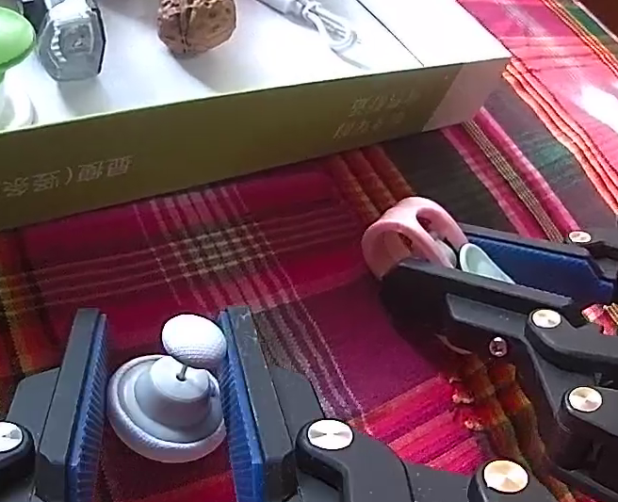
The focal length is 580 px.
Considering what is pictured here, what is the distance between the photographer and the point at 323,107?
6.53 inches

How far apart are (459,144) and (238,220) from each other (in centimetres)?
10.9

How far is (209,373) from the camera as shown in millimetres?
110

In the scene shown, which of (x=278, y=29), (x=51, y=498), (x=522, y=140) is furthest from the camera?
(x=522, y=140)

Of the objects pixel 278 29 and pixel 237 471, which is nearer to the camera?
pixel 237 471

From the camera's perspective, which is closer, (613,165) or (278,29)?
(278,29)

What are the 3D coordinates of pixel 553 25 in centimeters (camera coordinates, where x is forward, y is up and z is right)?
(36.2, 14.7, 18.0)

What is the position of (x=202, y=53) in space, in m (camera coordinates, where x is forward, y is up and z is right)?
(0.203, 0.073, -0.038)

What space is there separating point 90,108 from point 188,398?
0.10 m

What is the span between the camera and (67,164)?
4.93 inches

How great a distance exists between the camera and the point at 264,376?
9.8cm

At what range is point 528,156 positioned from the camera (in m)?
0.24

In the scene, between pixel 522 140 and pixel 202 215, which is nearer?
pixel 202 215

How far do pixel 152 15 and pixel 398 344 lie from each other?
0.499 feet

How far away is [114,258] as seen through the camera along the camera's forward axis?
144 mm

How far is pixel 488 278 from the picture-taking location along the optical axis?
0.14 m

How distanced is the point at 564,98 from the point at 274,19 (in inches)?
6.79

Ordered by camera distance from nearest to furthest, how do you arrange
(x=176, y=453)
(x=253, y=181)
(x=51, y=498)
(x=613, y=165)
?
(x=51, y=498) → (x=176, y=453) → (x=253, y=181) → (x=613, y=165)

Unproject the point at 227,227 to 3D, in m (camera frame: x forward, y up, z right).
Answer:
(0.164, 0.007, -0.023)

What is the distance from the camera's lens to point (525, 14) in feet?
1.16

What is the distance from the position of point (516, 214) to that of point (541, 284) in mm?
66

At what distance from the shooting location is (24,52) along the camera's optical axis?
130 millimetres

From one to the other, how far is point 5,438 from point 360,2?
255mm
